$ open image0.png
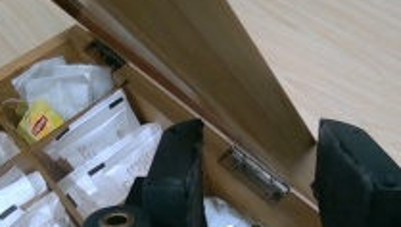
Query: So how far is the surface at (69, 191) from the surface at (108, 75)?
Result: 7.8 centimetres
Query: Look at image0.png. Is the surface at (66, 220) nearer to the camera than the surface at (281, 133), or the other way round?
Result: The surface at (281, 133)
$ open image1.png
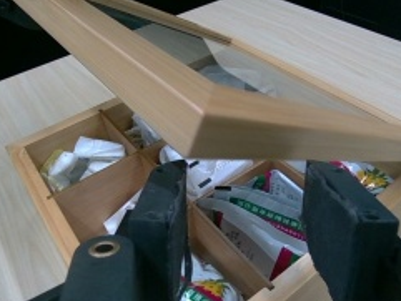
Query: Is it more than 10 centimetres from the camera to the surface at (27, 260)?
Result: Yes
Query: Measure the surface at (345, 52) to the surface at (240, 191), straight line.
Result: 36.5 centimetres
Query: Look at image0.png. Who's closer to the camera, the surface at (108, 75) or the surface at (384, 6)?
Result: The surface at (108, 75)
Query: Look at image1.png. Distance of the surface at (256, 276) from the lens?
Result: 19.1 centimetres
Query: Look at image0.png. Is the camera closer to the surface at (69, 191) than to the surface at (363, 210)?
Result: No
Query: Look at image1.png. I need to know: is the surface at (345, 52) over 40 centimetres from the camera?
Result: Yes
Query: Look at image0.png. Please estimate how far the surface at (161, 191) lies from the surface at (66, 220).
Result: 16.2 centimetres
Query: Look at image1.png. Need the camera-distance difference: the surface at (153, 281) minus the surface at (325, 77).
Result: -38.5 centimetres
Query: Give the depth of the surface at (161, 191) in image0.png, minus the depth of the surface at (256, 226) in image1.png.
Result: -14.3 centimetres
